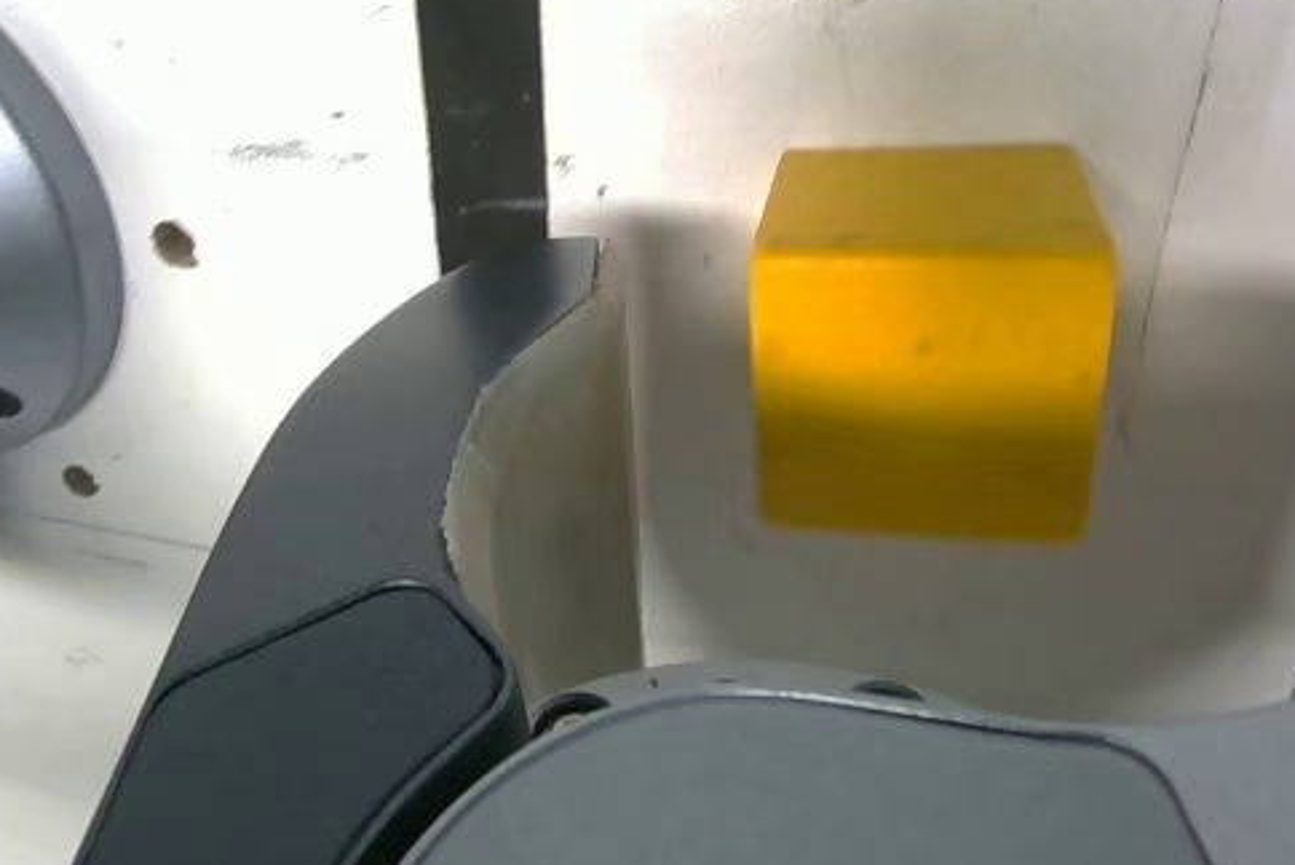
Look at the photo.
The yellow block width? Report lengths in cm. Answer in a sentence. The estimated width of the yellow block is 4.0 cm.
